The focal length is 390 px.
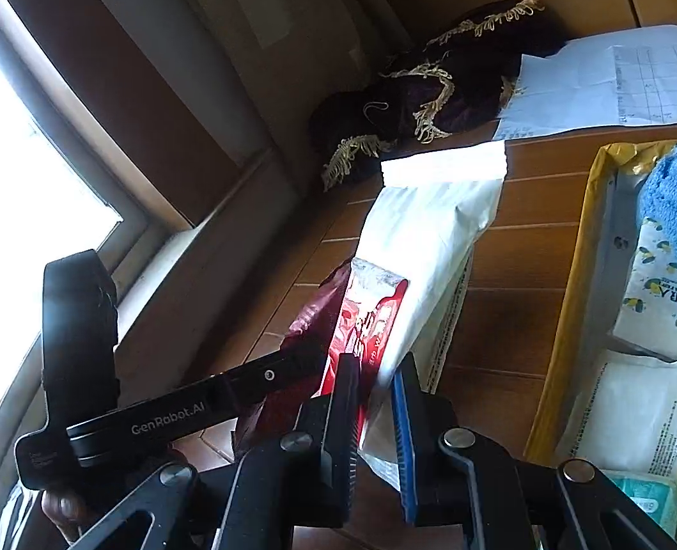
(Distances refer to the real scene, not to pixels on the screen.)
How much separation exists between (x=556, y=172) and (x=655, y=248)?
0.183 meters

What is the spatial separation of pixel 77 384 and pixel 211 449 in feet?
0.685

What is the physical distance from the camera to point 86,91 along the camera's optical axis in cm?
35.2

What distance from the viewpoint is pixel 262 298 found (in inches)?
17.69

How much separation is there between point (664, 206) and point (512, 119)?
297mm

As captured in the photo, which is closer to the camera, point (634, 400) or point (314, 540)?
point (634, 400)

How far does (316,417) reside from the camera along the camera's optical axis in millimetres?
92

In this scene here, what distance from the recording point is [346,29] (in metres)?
0.519

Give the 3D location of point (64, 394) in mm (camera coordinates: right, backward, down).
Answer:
(-124, -140, 54)

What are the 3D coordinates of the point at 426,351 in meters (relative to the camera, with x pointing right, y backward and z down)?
(0.030, -0.133, 0.027)

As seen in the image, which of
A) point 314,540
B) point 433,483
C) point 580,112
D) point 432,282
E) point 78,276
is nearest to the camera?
point 433,483

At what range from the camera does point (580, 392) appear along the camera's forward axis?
16.1 centimetres

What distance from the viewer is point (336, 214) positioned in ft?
1.577

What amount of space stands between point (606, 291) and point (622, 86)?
0.290 meters

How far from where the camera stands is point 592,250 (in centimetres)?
19.1

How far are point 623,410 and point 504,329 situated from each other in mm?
113

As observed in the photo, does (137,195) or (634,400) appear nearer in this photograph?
(634,400)

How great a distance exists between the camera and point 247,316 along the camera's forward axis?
17.43 inches

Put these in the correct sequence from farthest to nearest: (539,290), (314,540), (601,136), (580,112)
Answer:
(580,112)
(601,136)
(539,290)
(314,540)

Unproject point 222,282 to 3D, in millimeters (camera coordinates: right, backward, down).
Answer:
(-146, -478, 10)

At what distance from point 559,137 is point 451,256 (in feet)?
0.981

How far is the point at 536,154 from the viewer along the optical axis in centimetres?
33.5

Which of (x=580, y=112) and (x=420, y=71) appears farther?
(x=420, y=71)
